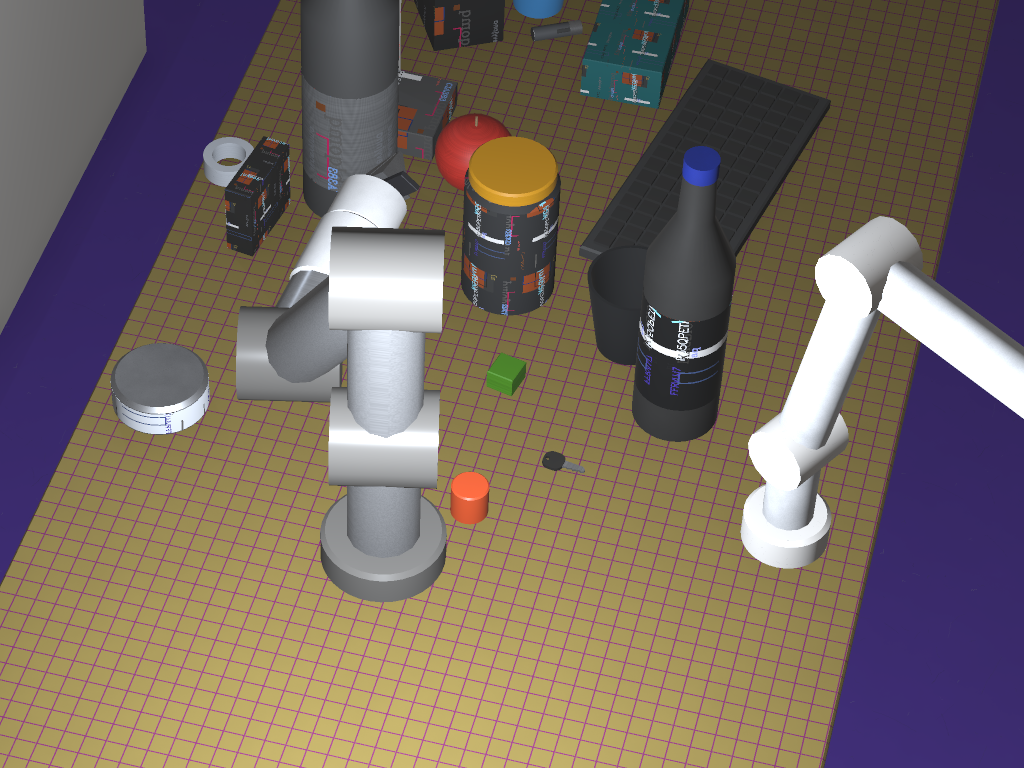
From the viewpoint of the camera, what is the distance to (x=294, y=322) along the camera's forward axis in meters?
2.560

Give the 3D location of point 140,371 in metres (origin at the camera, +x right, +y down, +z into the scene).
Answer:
(-0.324, -0.011, 2.730)

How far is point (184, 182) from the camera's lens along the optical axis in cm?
384.4

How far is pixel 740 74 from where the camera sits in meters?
3.058

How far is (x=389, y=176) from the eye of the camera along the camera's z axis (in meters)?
2.764

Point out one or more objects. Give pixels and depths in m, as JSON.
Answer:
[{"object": "key", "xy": [559, 462], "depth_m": 2.718}]

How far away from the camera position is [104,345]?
11.974ft

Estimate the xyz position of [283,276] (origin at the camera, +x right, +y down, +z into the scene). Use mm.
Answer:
(-209, -98, 2867)

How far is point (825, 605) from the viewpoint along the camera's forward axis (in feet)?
8.607

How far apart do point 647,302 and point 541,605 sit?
27.2 centimetres

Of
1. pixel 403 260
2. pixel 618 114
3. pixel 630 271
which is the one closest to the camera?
pixel 403 260

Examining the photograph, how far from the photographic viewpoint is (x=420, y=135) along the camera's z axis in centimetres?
296.2

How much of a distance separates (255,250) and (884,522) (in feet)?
3.096

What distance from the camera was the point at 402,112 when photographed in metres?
2.983

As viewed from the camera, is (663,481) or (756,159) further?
(756,159)

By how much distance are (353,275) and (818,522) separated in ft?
1.621

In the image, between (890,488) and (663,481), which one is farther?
(890,488)

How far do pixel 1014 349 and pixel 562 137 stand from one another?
77.0 cm
